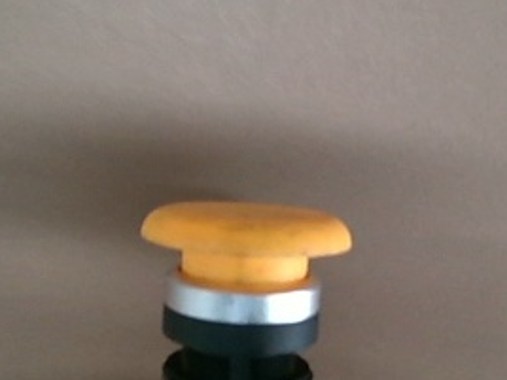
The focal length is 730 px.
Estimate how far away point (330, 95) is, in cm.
20.7
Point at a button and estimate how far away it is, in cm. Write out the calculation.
Location: (243, 246)
Opposite edges: (157, 244), (340, 251)
Size in the image = √((340 - 157)² + (251 - 244)²) = 183 px
Actual size ≈ 3.8 cm
Distance = focal length · actual size / size in the image = 730 · 3.8 / 183 = 15.2 cm
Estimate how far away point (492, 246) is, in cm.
22.0
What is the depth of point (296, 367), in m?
0.150
